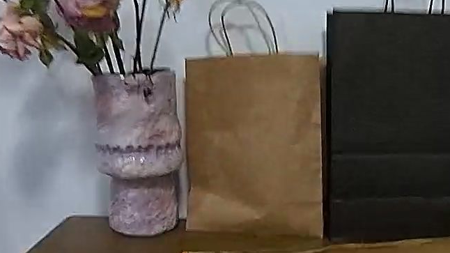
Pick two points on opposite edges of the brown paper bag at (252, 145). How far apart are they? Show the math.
True span ≈ 20.5 cm
Opposite edges: (186, 146), (320, 144)
Apparent span = √((320 − 186)² + (146 − 144)²) = 134 px
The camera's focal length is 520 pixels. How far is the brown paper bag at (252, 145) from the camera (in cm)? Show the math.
Depth = focal length × true span / apparent span = 520 × 20.5 / 134 = 79.6 cm
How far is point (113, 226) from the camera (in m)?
0.760
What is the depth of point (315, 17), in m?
0.780
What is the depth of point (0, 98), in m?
0.827
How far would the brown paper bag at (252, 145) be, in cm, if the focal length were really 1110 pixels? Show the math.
Depth = focal length × true span / apparent span = 1110 × 20.5 / 134 = 169.8 cm
